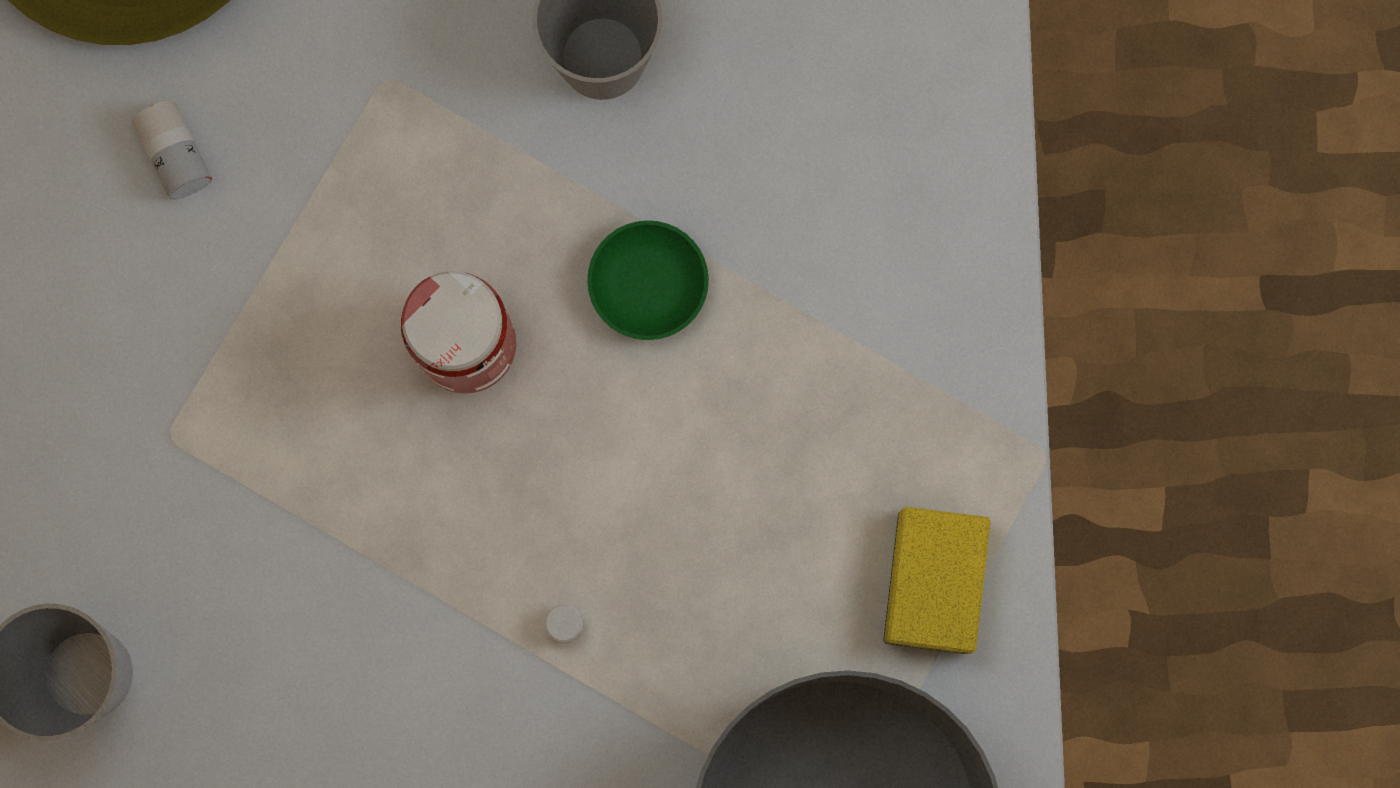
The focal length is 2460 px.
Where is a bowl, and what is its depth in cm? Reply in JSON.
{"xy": [648, 280], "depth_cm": 171.7}
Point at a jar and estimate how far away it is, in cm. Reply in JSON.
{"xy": [458, 331], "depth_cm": 160.1}
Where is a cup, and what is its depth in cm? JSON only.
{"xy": [598, 42], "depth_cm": 173.9}
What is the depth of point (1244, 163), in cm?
238.7
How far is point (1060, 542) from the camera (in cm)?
234.0
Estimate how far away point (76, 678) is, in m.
1.682
